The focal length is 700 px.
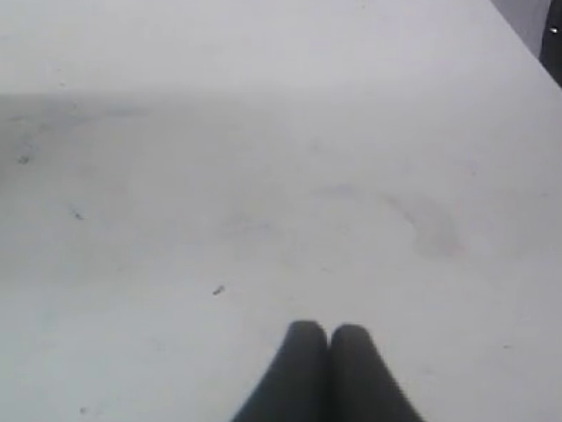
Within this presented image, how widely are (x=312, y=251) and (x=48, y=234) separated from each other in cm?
14.3

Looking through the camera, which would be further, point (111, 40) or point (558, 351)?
point (111, 40)

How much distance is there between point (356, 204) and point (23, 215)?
18.9cm

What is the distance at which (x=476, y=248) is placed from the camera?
0.382m

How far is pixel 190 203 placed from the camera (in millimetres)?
415

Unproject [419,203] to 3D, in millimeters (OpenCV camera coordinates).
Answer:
(83, -5, 414)

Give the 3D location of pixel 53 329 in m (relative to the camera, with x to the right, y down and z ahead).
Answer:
(-0.106, 0.055, 0.338)

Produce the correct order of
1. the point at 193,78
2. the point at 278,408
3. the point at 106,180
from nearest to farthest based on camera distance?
the point at 278,408
the point at 106,180
the point at 193,78

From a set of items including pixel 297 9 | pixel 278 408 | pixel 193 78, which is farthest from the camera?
pixel 297 9

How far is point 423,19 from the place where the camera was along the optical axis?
0.630m

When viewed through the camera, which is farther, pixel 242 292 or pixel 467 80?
pixel 467 80

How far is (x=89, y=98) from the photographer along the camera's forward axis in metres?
0.511

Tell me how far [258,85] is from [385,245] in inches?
7.82

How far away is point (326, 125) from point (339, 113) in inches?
0.72

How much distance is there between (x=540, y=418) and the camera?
29.6cm

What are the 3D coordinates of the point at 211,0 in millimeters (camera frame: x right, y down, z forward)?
(-65, -198, 659)

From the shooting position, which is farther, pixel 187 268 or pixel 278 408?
pixel 187 268

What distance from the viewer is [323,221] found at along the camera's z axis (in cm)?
40.0

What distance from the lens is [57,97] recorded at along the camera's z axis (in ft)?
1.681

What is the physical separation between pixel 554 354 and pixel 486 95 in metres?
0.251

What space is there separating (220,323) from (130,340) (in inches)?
1.63

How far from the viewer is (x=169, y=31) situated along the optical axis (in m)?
0.601

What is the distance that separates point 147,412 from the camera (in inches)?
11.88
